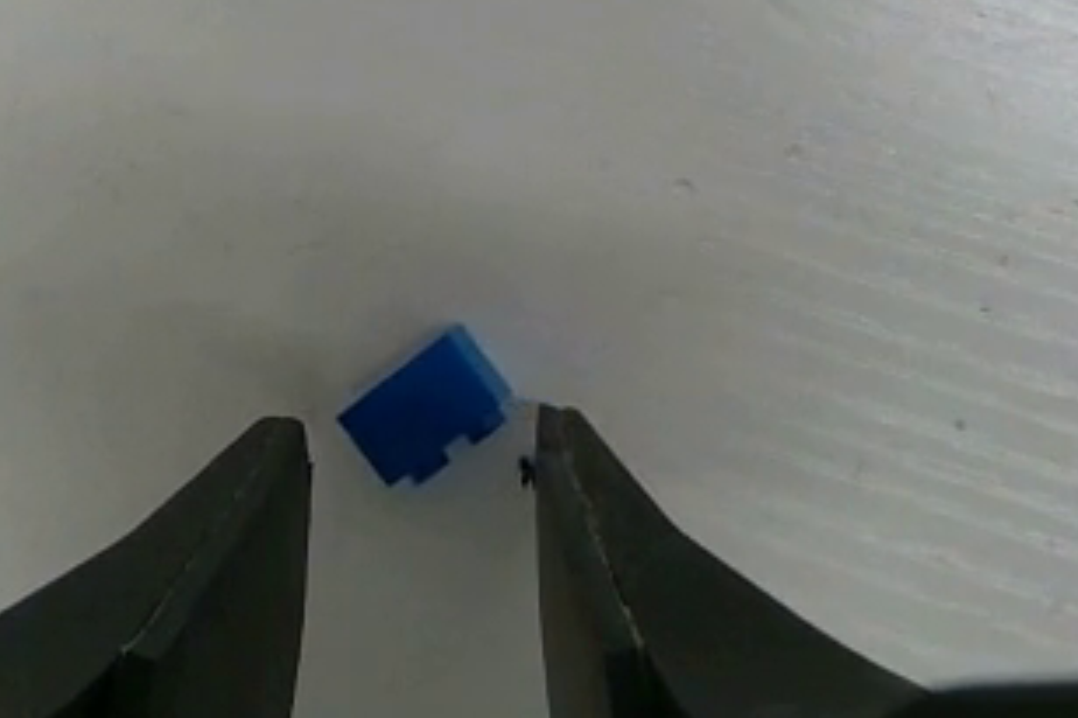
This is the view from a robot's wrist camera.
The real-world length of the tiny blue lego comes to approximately 1.8 centimeters.
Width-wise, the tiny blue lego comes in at 1.0 centimeters.
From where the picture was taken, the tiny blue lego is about 15.3 centimeters away.
